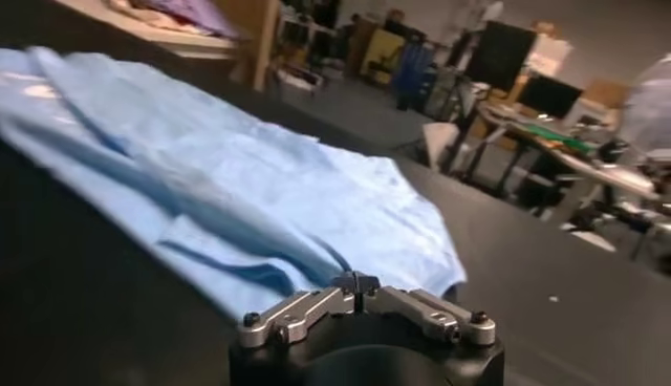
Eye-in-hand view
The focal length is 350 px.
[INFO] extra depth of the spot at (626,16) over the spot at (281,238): 523.9 cm
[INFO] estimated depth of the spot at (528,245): 44.6 cm
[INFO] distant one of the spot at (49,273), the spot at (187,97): the spot at (187,97)
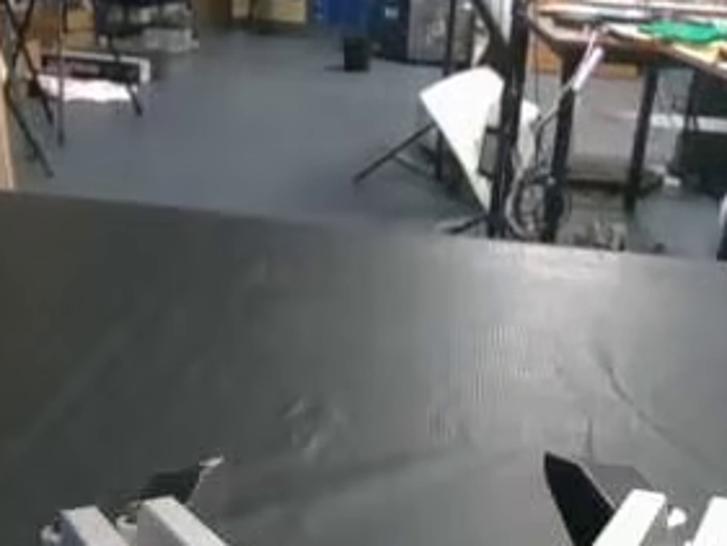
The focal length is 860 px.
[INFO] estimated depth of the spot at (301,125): 432.3 cm
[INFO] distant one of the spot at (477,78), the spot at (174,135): the spot at (174,135)
